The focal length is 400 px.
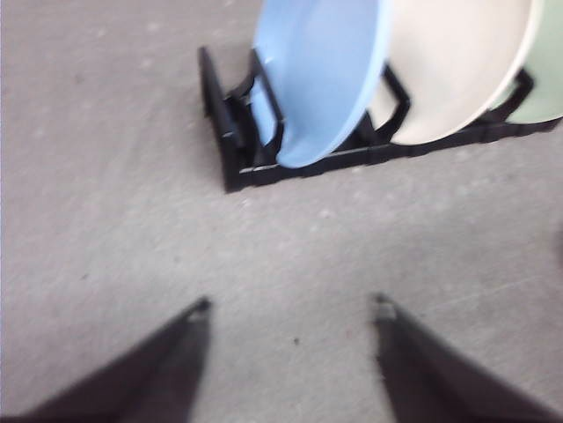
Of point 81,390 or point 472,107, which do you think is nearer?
point 81,390

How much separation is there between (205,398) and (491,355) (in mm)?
230

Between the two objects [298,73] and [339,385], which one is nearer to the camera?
[339,385]

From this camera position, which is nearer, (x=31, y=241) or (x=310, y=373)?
(x=310, y=373)

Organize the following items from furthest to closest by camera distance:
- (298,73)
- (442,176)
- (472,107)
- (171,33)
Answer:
(171,33) > (442,176) > (298,73) > (472,107)

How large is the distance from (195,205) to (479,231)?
0.279 m

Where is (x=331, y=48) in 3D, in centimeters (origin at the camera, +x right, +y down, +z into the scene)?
(3.4, -14.6, 36.1)

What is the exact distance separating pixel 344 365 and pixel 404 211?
165 mm

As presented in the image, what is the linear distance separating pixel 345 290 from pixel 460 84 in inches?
8.84

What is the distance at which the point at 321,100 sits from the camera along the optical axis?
0.374 metres

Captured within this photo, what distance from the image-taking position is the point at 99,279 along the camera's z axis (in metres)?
0.331

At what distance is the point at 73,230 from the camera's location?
0.353 meters

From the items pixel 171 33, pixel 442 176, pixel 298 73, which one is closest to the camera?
pixel 298 73

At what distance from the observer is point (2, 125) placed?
40.9cm

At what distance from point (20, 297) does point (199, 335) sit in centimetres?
28.8

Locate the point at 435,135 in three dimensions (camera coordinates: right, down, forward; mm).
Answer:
(139, -74, 392)

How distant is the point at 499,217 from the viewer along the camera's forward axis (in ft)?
1.344

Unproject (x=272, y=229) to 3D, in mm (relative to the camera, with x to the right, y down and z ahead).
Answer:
(-20, 18, 376)

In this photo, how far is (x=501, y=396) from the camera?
75 mm

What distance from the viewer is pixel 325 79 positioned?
368 millimetres

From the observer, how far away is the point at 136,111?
44.0cm

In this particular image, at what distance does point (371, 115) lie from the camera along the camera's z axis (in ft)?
1.427

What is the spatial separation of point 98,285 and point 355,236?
0.749 ft
